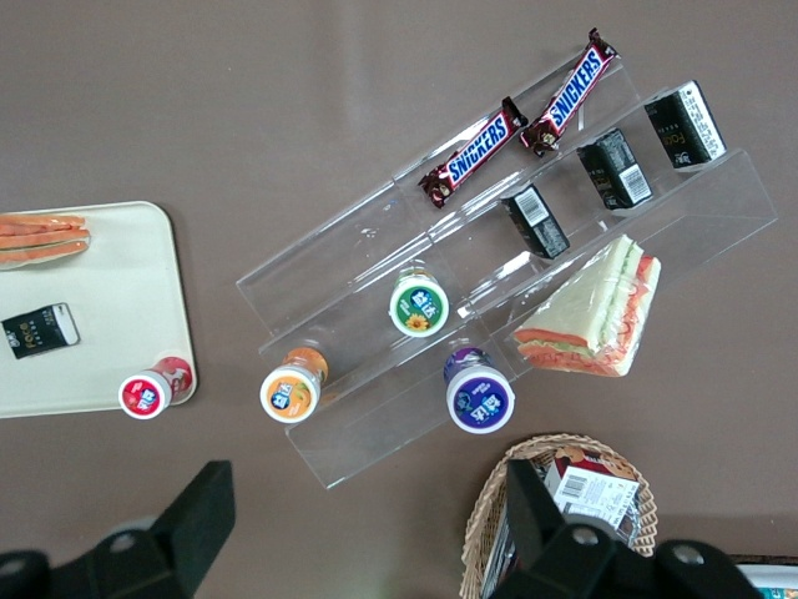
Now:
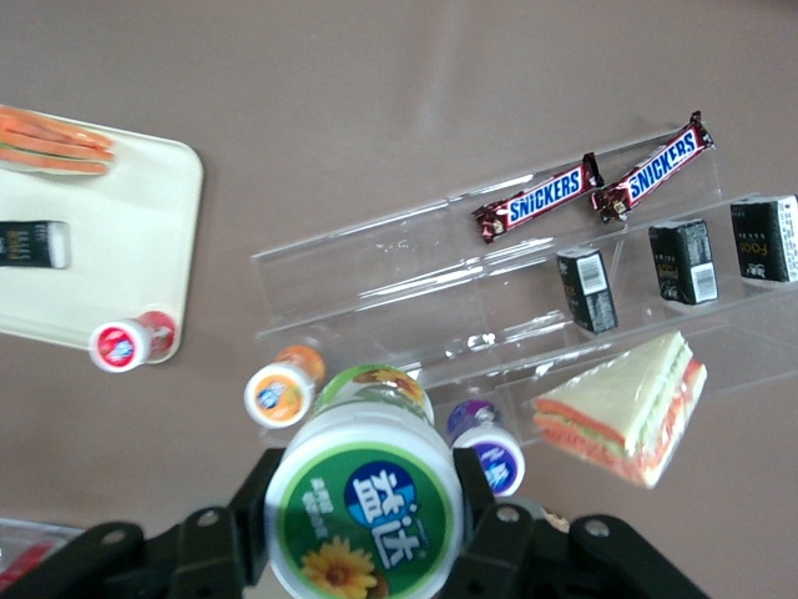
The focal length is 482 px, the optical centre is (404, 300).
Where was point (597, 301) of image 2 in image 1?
[544, 229]
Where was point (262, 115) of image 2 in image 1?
[206, 154]
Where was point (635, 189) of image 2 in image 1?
[557, 117]
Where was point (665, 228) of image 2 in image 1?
[588, 146]
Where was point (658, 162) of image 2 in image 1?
[571, 87]
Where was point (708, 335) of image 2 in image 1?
[668, 230]
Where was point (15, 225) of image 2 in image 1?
[23, 317]
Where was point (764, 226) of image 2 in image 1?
[676, 116]
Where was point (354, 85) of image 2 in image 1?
[279, 102]
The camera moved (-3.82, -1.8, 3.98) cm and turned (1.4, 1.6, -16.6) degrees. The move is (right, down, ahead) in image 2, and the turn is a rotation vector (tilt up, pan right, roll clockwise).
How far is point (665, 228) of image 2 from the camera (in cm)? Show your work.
Same point in image 1: (588, 146)
Lens distortion: small
Without the rotation = (588, 146) rotated by (-1.4, -1.6, 16.6) degrees = (606, 216)
Disparity in x = 606 − 665 = -59 px
Pixels from centre = 606 − 404 = 202 px
Depth = (focal length × move right − pixels from centre × move ahead) ÷ disparity = (482 × (-3.82) − 202 × 3.98) ÷ (-59) = (-1841.24 − 803.96) ÷ (-59) = -2645.2 ÷ (-59) = 44.8 cm
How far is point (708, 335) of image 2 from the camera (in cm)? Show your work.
Same point in image 1: (668, 230)
Lens distortion: small
Without the rotation = (668, 230) rotated by (-1.4, -1.6, 16.6) degrees = (658, 318)
Disparity in x = 658 − 708 = -50 px
Pixels from centre = 658 − 404 = 254 px
Depth = (focal length × move right − pixels from centre × move ahead) ÷ disparity = (482 × (-3.82) − 254 × 3.98) ÷ (-50) = (-1841.24 − 1010.92) ÷ (-50) = -2852.16 ÷ (-50) = 57.0 cm
